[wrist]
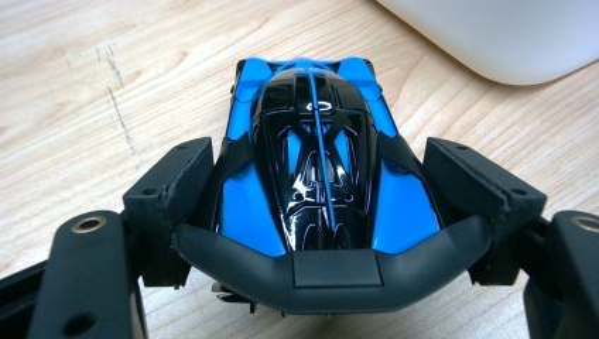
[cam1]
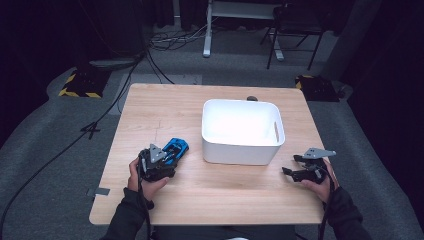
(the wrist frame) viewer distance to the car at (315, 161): 0.090 m
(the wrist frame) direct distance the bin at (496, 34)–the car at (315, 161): 0.136 m
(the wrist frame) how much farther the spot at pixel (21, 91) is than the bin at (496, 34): 0.043 m
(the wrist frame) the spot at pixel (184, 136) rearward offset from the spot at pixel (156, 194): 0.096 m
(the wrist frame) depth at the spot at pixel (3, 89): 0.202 m
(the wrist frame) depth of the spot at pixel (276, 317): 0.118 m
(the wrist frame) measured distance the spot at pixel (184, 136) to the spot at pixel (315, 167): 0.107 m
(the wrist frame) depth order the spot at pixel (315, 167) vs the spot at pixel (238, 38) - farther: The spot at pixel (238, 38)
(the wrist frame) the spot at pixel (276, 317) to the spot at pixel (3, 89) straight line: 0.232 m
